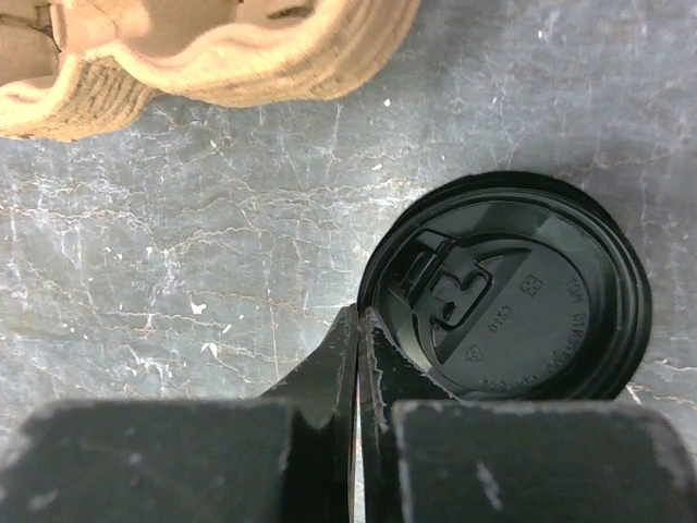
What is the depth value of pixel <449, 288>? Roughly 15 cm.
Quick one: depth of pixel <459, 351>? Maybe 16 cm.
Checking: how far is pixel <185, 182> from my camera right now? Somewhere near 26 cm.
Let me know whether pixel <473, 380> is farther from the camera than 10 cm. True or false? True
